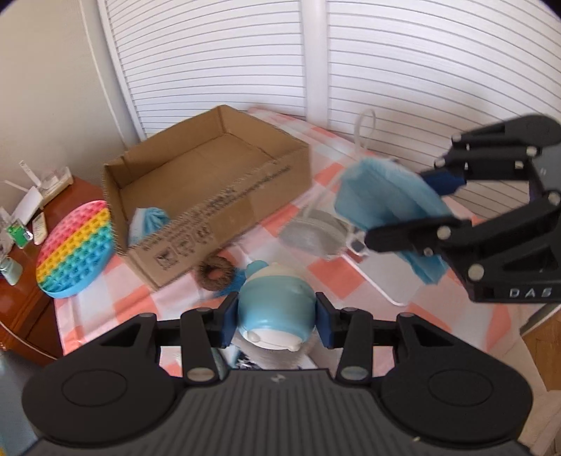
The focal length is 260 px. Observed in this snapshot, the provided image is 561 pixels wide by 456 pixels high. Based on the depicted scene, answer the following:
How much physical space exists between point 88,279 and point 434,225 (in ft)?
1.312

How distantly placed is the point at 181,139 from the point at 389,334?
0.469m

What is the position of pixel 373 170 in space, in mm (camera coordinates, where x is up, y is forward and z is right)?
(33, 122, 48)

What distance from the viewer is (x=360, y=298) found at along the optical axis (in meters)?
0.262

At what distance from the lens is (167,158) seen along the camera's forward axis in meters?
0.444

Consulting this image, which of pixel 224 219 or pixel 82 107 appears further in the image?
pixel 82 107

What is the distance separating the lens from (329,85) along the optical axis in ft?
1.444

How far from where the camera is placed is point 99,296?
11.36 inches

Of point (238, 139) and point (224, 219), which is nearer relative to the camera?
point (224, 219)

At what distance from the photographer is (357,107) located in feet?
1.468

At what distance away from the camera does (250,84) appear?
1.814 feet

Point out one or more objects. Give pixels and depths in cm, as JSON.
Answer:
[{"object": "cardboard box", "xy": [210, 182], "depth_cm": 38.8}, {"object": "blue-and-white plush toy", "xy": [275, 309], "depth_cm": 12.3}, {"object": "checked table", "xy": [337, 281], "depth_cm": 27.9}]

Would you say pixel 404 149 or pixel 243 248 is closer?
pixel 243 248

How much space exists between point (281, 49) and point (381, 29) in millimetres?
223

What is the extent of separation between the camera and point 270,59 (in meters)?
0.481

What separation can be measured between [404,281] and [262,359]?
17.2cm

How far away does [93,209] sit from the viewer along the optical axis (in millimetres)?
386

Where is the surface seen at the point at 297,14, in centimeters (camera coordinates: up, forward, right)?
(43.1, 37.1, 4.0)
